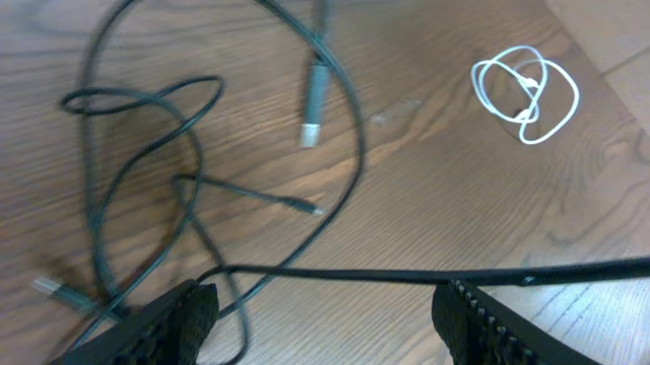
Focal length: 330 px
Is the spot at pixel <421, 194> more than 5.9 in from where the picture was taken? yes
Give me the direct distance from the spot at pixel <494, 331> to the spot at pixel <501, 300>. In inches, please. 13.0
I want to know how far the spot at pixel <494, 331> is from the camera. In inches, please. 2.8
Could you work out the distance between the spot at pixel <441, 21> and the spot at pixel <335, 90>? In inches, please. 9.7
